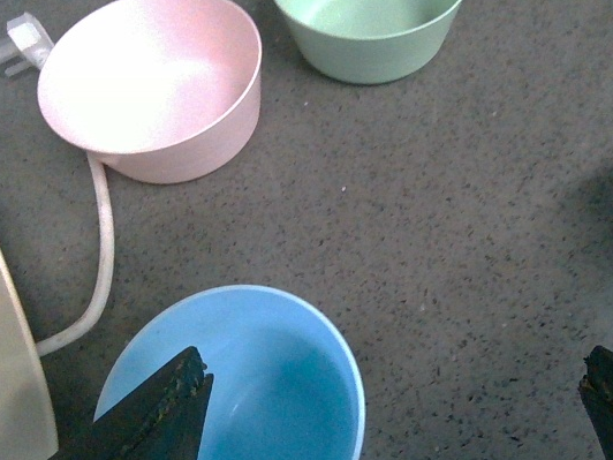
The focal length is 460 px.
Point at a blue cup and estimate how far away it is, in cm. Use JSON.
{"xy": [282, 434], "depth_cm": 20.2}
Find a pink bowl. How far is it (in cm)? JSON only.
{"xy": [150, 85], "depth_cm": 28.6}
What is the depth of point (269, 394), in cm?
20.9
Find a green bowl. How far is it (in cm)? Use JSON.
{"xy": [364, 28], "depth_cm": 30.3}
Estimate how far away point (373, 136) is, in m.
0.269
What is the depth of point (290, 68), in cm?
29.5
